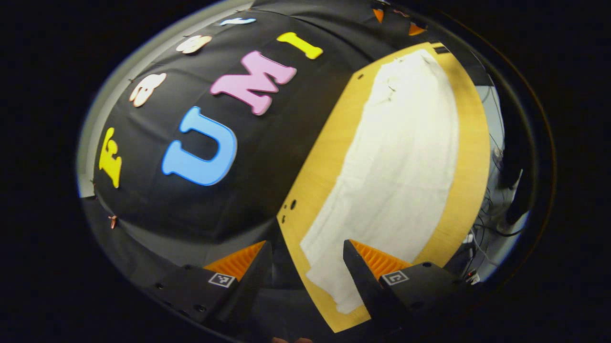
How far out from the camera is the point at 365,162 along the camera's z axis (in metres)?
0.398

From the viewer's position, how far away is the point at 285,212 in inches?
27.94

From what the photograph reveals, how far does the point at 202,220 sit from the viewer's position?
1.747 ft

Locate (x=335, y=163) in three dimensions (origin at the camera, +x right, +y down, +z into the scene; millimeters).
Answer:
(109, -47, 536)

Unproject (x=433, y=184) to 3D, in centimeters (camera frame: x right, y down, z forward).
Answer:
(23.1, 2.0, 20.2)

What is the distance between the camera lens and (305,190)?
634 mm

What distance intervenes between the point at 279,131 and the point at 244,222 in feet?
1.640

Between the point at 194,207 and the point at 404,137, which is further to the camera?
the point at 194,207

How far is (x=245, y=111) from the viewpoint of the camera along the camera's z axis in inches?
21.26

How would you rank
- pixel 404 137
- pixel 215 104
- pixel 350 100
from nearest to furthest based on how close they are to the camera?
pixel 404 137
pixel 215 104
pixel 350 100

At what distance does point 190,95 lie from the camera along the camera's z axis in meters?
0.402

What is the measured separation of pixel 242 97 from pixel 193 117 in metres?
0.221

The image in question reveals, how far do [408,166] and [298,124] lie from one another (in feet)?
1.748

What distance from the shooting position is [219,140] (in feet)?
1.700

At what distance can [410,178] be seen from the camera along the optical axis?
0.255 meters

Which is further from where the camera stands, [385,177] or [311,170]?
[311,170]

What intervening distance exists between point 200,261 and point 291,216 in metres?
0.541
